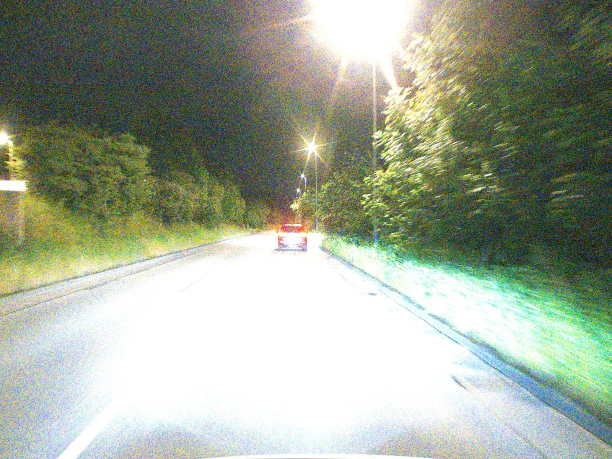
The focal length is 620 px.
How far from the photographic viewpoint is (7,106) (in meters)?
50.7

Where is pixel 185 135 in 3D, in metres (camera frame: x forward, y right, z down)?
(45.90, -9.00, -6.67)

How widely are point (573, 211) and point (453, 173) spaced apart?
441 cm

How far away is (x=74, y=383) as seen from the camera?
608 cm

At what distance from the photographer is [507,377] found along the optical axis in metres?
6.51

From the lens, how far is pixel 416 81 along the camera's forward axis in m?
13.5

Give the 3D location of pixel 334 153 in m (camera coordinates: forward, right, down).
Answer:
(75.84, 3.55, -8.89)

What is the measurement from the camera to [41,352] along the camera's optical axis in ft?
24.5

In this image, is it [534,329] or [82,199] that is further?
[82,199]

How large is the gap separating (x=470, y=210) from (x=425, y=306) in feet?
5.86

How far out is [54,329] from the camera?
9.06 meters

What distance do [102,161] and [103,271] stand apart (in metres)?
6.87

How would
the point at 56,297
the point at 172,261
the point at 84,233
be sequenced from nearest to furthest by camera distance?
the point at 56,297
the point at 84,233
the point at 172,261

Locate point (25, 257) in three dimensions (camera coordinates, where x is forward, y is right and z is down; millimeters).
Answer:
(14369, -6568, 625)

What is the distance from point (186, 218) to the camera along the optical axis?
138 feet

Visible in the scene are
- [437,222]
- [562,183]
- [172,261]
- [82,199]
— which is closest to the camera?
[562,183]

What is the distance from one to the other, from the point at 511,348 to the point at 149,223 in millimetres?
27391

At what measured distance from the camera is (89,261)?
17.0 meters

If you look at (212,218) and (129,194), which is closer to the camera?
(129,194)

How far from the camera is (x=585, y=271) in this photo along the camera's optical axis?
8.23 metres

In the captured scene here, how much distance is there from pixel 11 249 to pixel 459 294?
10322 mm

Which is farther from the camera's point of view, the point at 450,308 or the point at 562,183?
the point at 450,308

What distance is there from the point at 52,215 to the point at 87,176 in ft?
9.88
